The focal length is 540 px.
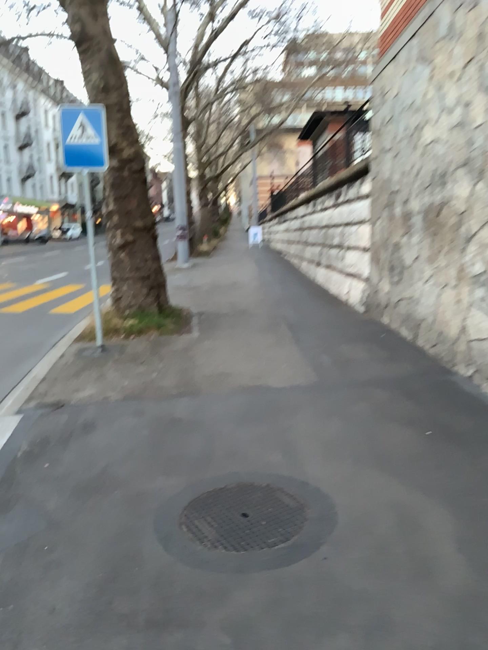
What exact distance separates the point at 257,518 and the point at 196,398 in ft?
6.56

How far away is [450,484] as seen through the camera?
119 inches

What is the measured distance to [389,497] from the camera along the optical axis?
2.92 metres

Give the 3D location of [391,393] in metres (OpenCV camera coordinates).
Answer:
(1.22, 0.62, 4.47)

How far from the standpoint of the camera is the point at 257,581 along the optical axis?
231 centimetres

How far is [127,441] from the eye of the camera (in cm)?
387

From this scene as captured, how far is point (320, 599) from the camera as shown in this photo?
7.15ft

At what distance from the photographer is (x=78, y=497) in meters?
3.12

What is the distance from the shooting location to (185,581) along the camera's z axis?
7.70 feet

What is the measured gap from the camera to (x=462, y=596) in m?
2.17

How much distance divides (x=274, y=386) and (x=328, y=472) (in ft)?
5.47

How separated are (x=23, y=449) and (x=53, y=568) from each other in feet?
5.00

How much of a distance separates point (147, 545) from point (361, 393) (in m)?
2.43

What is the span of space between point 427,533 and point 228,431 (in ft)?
5.58

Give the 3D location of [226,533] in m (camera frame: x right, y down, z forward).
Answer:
(-0.08, 1.06, 2.68)

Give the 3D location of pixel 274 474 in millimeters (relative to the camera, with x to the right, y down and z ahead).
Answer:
(190, 945, 3264)

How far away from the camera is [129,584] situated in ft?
7.72
